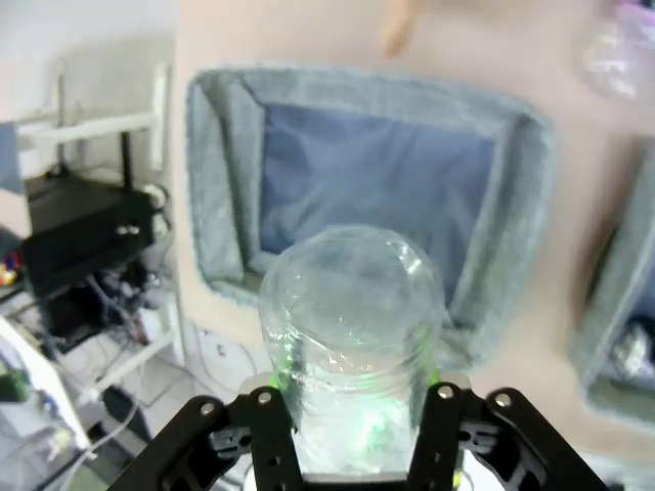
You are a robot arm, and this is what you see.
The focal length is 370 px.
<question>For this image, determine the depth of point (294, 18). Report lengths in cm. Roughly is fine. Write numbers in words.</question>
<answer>thirty-one centimetres</answer>
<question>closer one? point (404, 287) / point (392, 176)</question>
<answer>point (404, 287)</answer>
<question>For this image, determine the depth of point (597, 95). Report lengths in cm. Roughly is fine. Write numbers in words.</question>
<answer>twenty-three centimetres</answer>
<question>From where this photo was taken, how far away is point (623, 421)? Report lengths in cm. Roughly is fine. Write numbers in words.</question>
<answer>twenty-three centimetres</answer>
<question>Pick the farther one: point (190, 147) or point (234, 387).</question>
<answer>point (234, 387)</answer>
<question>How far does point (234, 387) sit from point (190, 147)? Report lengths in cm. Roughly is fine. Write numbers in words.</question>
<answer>one hundred eighty-six centimetres</answer>
